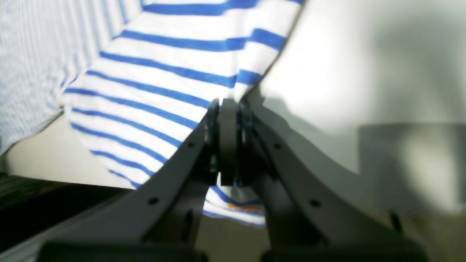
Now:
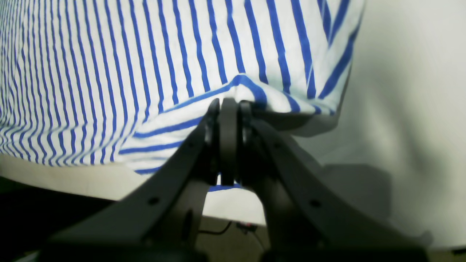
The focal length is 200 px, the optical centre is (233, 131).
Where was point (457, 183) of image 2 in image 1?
out of view
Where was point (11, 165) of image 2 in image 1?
[22, 163]
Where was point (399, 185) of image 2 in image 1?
[462, 112]
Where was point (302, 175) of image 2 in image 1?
on the gripper
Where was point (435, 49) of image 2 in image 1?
out of view
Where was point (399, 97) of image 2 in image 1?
out of view
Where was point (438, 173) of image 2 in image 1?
out of view
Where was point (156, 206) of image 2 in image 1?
on the gripper
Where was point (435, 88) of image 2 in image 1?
out of view
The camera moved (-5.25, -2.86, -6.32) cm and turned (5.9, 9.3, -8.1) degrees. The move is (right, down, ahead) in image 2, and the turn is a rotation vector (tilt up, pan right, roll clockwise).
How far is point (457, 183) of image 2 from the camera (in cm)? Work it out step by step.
Same point in image 1: out of view, so can't triangulate
Estimated depth ~ 13.9 cm
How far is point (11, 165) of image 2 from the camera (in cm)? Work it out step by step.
Same point in image 1: (22, 163)
Lens distortion: too large to triangulate
Estimated depth ~ 35.9 cm
